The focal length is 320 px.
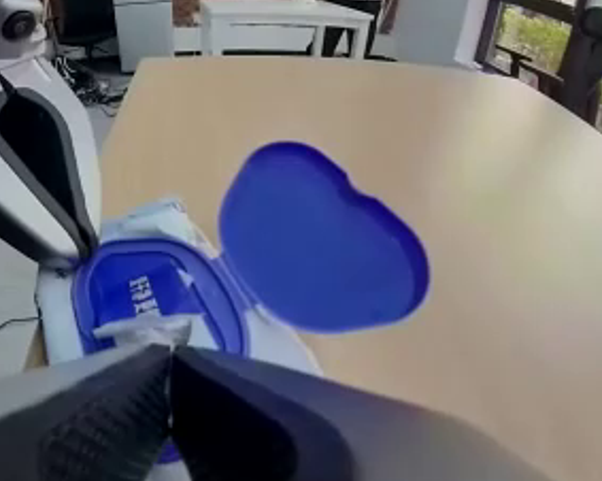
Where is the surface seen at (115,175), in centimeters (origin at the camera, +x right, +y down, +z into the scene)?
(-17.8, -6.1, 27.2)

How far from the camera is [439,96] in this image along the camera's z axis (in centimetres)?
57.8

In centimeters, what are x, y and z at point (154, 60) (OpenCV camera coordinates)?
(-27.3, -36.1, 52.7)

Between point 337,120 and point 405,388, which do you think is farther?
point 337,120

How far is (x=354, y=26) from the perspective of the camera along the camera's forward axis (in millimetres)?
1494

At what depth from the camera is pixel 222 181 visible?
0.293m

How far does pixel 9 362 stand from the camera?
81.1cm

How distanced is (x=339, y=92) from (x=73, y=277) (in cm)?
48.9

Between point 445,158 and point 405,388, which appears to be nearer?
point 405,388

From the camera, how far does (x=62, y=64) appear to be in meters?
2.066

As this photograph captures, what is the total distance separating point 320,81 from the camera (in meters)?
0.534

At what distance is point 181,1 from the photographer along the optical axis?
2.633 metres

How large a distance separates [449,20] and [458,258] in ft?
12.089

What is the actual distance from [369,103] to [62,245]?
1.579ft

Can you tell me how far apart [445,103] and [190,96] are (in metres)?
0.440

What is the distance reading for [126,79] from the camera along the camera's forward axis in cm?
240.5

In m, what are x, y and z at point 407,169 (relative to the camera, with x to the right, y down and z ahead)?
(0.120, -0.075, 0.366)

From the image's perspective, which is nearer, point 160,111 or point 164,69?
point 160,111

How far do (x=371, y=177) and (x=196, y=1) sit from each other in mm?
3548

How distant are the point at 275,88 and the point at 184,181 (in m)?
0.288

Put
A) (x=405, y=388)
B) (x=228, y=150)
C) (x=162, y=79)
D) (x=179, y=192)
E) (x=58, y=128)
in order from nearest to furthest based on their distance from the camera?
(x=58, y=128) → (x=405, y=388) → (x=179, y=192) → (x=228, y=150) → (x=162, y=79)

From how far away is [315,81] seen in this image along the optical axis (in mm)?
532

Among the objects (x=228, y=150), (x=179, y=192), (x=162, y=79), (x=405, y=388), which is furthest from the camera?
(x=162, y=79)
